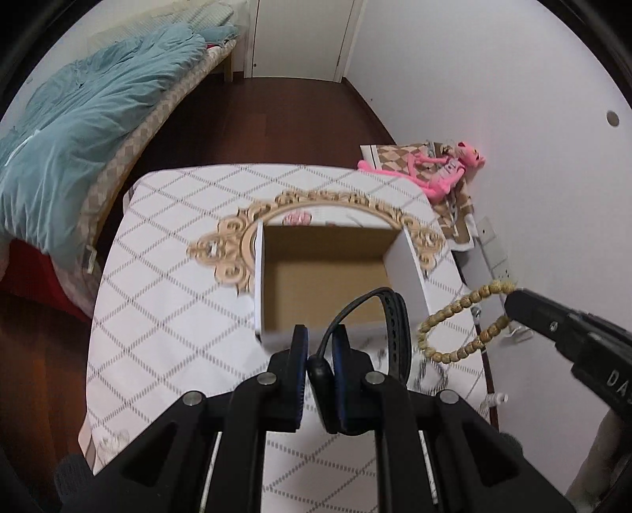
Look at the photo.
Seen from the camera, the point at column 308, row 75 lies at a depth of 1.77 m.
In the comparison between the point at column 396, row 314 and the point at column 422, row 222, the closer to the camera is the point at column 396, row 314.
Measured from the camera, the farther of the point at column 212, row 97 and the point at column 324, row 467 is the point at column 212, row 97.
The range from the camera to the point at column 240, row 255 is 0.31 m.
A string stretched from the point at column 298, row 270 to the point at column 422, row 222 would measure 0.25 m.
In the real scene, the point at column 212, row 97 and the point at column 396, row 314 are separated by 2.03 m, point to point.
